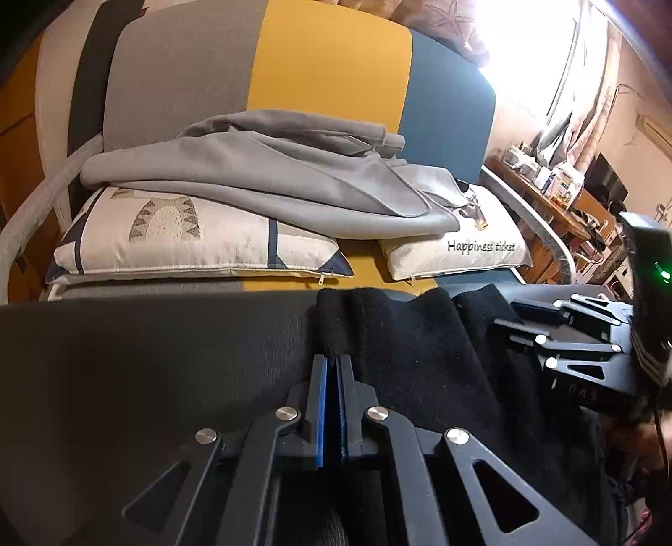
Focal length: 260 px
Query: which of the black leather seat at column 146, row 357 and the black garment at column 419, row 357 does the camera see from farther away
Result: The black garment
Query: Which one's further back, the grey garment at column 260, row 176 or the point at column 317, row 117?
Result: The point at column 317, row 117
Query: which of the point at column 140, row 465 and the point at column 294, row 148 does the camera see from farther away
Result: The point at column 294, row 148
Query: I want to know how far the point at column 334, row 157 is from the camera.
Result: 452 millimetres
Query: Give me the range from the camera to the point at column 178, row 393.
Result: 106 millimetres
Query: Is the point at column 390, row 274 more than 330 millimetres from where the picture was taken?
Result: Yes
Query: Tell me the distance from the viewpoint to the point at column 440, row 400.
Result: 129 millimetres
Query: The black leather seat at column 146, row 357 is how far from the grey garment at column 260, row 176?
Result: 326 millimetres
